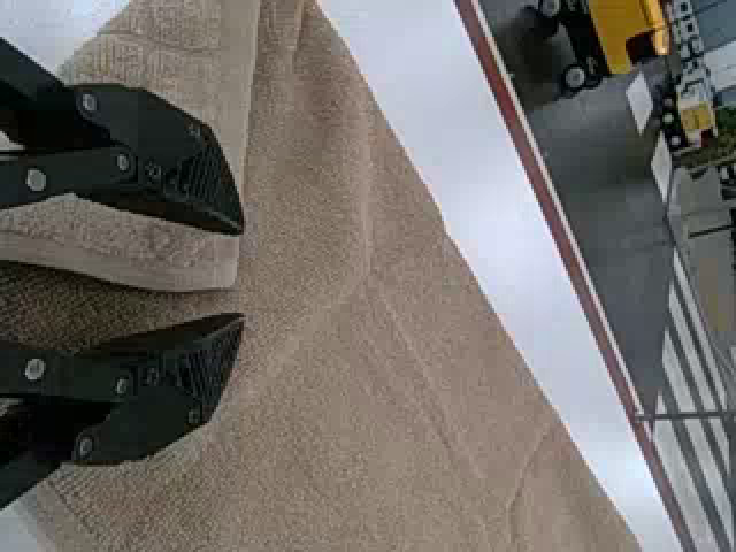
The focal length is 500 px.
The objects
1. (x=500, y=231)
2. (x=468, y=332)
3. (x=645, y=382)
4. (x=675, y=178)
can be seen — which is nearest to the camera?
(x=468, y=332)

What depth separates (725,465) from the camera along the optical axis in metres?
5.226

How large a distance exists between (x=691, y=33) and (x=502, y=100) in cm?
1309.0

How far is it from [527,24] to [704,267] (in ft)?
17.460

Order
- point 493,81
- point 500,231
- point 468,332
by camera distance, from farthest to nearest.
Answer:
point 493,81, point 500,231, point 468,332

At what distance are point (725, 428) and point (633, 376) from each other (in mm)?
3675

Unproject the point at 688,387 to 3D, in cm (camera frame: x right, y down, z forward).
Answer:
(313.7, 109.5, 457.8)

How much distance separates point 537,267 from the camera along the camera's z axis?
1.597 ft

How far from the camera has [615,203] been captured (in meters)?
4.078

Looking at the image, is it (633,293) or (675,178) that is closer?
(633,293)

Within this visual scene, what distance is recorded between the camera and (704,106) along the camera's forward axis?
22.762 feet

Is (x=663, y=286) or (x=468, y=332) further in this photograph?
(x=663, y=286)

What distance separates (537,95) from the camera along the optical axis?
318.0 cm

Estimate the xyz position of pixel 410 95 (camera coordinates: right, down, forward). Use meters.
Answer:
(0.034, -0.142, 0.388)

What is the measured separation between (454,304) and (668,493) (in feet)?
13.136

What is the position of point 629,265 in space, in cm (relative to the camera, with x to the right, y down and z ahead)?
(217.1, -8.6, 394.9)

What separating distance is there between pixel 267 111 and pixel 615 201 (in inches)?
174.32

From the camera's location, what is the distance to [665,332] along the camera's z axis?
174.88 inches

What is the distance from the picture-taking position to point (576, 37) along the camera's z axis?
3.542m

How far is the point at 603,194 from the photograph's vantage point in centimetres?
388.4

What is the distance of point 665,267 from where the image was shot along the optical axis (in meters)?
5.160

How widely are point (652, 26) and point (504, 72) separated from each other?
4.156 feet

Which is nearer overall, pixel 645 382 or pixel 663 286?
pixel 645 382
